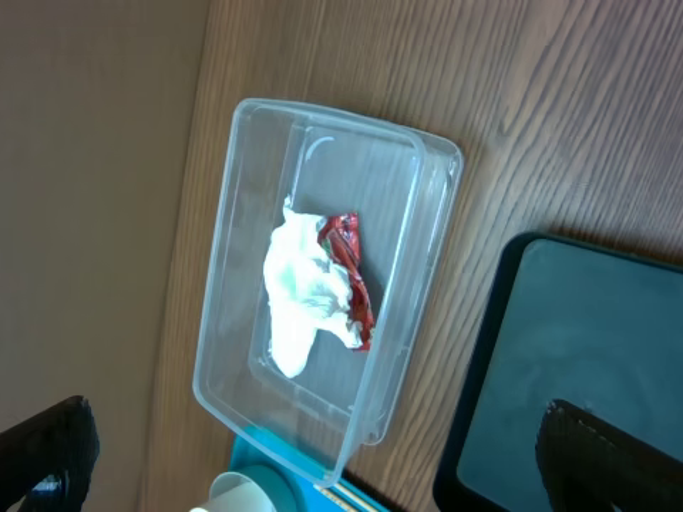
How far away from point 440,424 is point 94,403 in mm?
459

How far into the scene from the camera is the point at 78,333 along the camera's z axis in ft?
1.809

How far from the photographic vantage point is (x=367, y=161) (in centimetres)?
45.7

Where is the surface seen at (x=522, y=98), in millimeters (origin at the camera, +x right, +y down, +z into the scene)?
(148, -129, 384)

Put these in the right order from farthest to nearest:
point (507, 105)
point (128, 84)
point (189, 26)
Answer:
point (189, 26)
point (128, 84)
point (507, 105)

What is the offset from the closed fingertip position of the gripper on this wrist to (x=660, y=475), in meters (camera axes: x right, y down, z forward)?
(0.050, -0.004, -0.029)

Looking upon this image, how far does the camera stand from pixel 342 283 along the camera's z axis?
44.6 cm

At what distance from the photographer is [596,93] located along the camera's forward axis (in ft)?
1.174

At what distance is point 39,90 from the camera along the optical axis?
0.425m

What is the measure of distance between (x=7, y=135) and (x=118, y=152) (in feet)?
0.388

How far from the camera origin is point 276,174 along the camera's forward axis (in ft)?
1.608

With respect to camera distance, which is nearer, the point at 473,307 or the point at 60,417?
the point at 60,417

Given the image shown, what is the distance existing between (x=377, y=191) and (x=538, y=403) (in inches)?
9.35

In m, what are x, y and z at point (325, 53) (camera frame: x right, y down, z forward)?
(-0.017, -0.208, 0.472)

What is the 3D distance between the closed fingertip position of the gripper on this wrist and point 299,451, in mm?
498

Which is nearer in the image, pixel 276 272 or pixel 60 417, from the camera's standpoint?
pixel 60 417

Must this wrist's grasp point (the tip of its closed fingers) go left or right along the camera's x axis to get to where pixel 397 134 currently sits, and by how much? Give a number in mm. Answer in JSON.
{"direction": "right", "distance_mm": 47}

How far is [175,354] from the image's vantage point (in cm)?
65.4

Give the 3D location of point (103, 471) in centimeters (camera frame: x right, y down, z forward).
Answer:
(-35.5, 32.1, 66.2)

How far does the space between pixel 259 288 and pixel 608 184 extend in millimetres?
354

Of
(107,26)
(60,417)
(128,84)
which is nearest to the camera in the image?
(60,417)

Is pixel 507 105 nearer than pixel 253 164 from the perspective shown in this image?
Yes

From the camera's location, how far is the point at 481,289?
0.420m

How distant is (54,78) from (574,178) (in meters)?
0.483

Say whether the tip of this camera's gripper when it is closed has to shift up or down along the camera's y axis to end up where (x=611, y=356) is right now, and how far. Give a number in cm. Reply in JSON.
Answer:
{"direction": "down", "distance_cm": 4.4}

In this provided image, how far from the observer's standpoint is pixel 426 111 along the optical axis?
42.6cm

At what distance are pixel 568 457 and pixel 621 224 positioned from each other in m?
0.329
